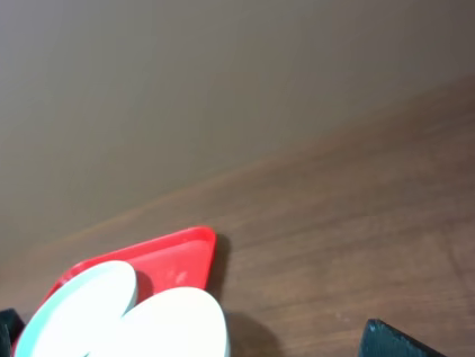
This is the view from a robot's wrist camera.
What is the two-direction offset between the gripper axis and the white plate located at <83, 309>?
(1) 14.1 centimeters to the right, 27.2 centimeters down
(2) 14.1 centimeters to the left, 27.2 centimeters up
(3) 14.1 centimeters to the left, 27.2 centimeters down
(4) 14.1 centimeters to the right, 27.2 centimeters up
3
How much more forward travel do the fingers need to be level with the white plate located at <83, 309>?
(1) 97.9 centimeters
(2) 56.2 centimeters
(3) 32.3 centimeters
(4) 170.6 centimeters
3
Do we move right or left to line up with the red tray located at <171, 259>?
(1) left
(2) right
1
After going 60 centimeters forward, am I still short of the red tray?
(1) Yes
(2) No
2
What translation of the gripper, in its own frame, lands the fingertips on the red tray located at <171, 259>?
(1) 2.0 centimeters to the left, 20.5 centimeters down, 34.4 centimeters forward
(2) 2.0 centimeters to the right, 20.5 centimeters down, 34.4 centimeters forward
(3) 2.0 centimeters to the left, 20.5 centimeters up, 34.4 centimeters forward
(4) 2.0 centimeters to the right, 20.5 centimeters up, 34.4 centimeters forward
1
